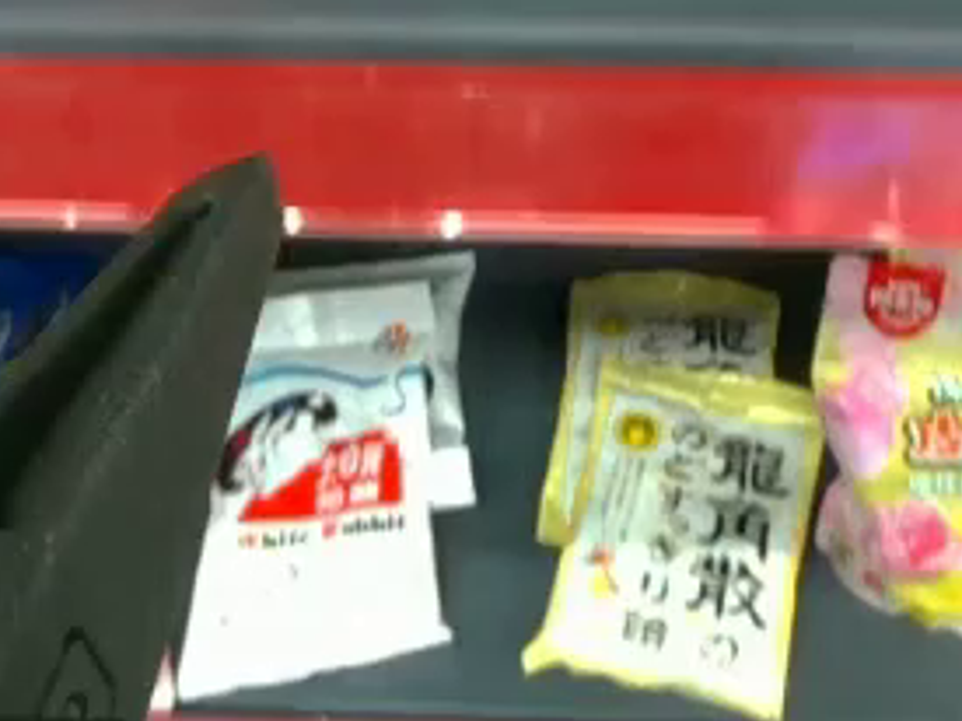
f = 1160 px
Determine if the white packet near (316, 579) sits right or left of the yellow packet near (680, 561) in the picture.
Left.

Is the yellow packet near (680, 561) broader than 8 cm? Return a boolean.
True

